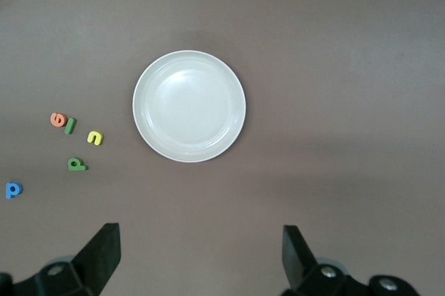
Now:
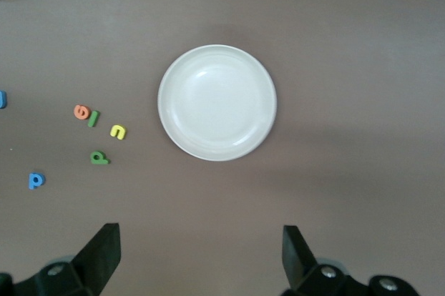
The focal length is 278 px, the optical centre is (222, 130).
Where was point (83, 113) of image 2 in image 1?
[59, 120]
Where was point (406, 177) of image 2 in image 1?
[375, 172]
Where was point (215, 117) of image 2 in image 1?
[189, 120]
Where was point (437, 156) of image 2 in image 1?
[402, 150]
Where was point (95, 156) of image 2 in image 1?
[73, 163]
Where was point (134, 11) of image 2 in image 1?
[108, 20]
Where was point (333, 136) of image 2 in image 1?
[304, 135]
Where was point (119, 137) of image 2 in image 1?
[96, 143]
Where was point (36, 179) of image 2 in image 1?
[13, 188]
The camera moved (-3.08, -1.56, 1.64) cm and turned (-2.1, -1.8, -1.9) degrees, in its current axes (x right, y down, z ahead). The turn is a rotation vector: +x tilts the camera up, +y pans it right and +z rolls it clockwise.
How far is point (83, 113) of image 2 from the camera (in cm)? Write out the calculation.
Same point in image 1: (59, 120)
Lens distortion: small
Without the rotation = (59, 120) rotated by (2.1, 1.8, 1.9) degrees = (71, 105)
Parallax in x = 71 - 83 = -12 px
Pixels from centre = 71 - 222 = -151 px
Depth = (focal length × move right - pixels from centre × move ahead) / parallax = (278 × (-3.08) - (-151) × 1.64) / (-12) = (-856.24 - (-247.64)) / (-12) = -608.6 / (-12) = 50.7 cm
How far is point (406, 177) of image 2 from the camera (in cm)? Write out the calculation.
Same point in image 1: (375, 172)
Lens distortion: small
Without the rotation = (375, 172) rotated by (2.1, 1.8, 1.9) degrees = (384, 168)
Parallax in x = 384 - 406 = -22 px
Pixels from centre = 384 - 222 = 162 px
Depth = (focal length × move right - pixels from centre × move ahead) / parallax = (278 × (-3.08) - 162 × 1.64) / (-22) = (-856.24 - 265.68) / (-22) = -1121.92 / (-22) = 51.0 cm
